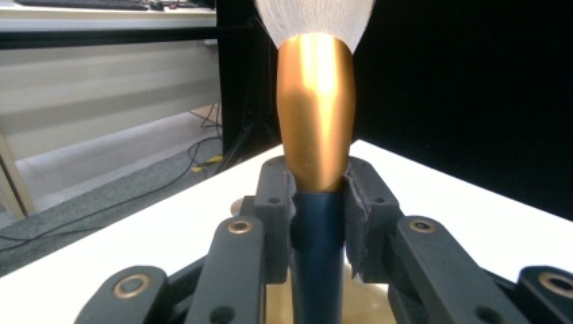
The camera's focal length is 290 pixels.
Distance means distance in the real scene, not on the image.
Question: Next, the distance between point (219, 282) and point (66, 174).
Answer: 1.595 m.

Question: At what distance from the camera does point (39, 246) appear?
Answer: 1.026 m.

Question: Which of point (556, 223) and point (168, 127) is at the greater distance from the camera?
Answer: Point (168, 127).

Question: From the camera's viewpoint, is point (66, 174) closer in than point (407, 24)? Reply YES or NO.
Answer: NO.

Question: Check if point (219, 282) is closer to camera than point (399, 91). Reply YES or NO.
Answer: YES.

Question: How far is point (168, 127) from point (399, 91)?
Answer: 1.448 m.

